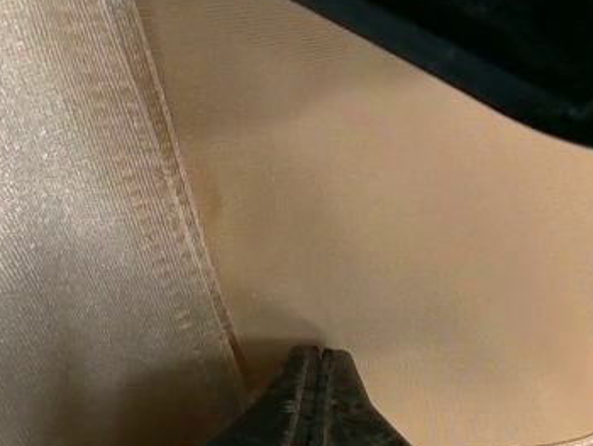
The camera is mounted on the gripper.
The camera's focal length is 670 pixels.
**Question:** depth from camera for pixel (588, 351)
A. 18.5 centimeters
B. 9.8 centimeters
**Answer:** A.

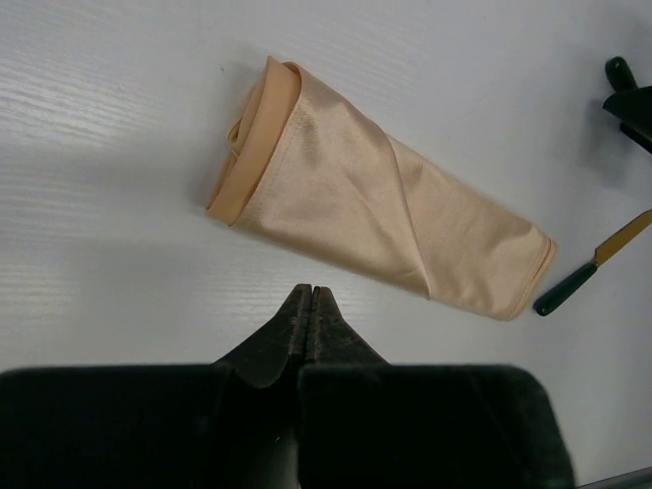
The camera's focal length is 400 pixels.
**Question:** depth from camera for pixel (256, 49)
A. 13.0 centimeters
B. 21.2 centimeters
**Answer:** B.

